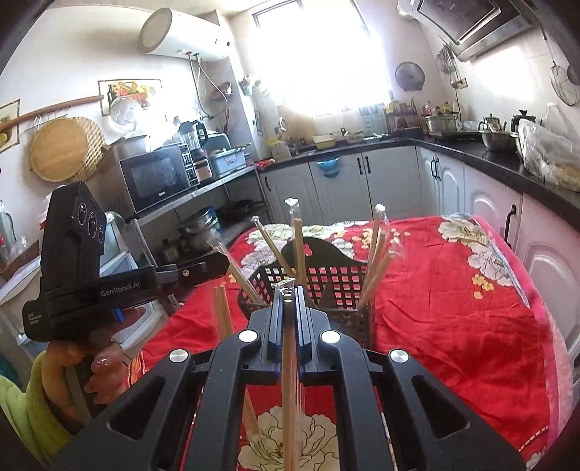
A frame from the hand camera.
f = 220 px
1. distance camera the spot at pixel (315, 252)
[meters]
0.3
2. How far back from the lens is the spot at pixel (385, 101)? [meters]
1.7
3. I need the actual distance from the spot at pixel (385, 101) to the spot at pixel (388, 186), not the on-screen one. [meters]
0.9
4. Give me the range from the camera to the spot at pixel (159, 72). [meters]
1.2
